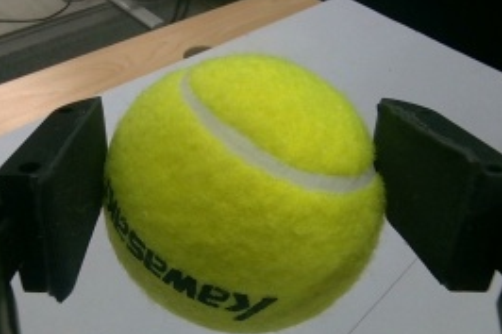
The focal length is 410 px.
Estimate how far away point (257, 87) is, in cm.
8.6
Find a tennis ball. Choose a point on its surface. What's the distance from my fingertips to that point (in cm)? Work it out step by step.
Where the fingertips would meet: at (231, 144), depth ≈ 10.8 cm
Tennis ball: at (244, 204), depth ≈ 7.4 cm
Forward = object depth - fingertip depth = 7.4 - 10.8 = -3.4 cm
Right of the fingertips ≈ 0.1 cm
Down from the fingertips ≈ 1.2 cm
Total distance = √(forward² + right² + down²) = √((-3.4)² + 0.1² + 1.2²) = 3.6 cm
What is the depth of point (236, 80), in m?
0.087
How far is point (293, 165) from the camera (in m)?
0.079
